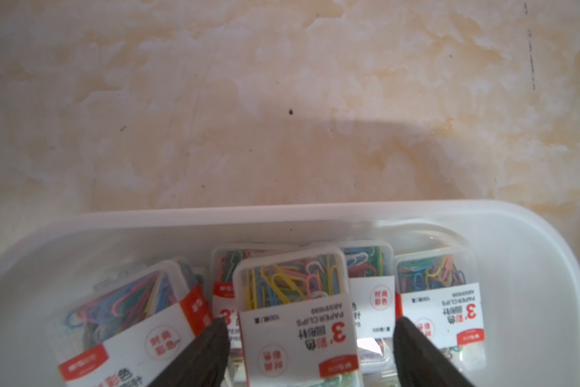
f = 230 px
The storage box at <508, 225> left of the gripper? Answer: No.
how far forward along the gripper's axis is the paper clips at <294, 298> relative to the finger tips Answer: About 11 millimeters.
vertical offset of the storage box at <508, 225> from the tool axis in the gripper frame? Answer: 31 millimeters up.
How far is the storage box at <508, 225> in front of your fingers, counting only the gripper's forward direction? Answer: About 26 millimeters.
